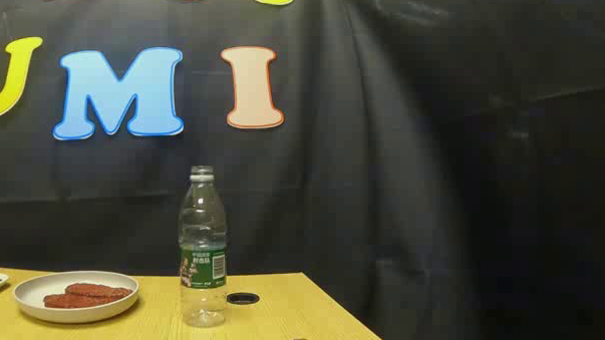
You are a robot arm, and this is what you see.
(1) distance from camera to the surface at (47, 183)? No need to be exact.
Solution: 0.64 m from the camera.
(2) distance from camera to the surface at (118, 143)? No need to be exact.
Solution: 0.71 m from the camera.
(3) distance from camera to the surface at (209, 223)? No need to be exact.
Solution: 0.36 m from the camera.
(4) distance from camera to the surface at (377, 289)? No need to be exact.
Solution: 0.74 m from the camera.
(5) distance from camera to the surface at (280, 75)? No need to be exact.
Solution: 0.85 m from the camera.
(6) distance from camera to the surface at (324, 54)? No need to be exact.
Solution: 0.87 m from the camera.
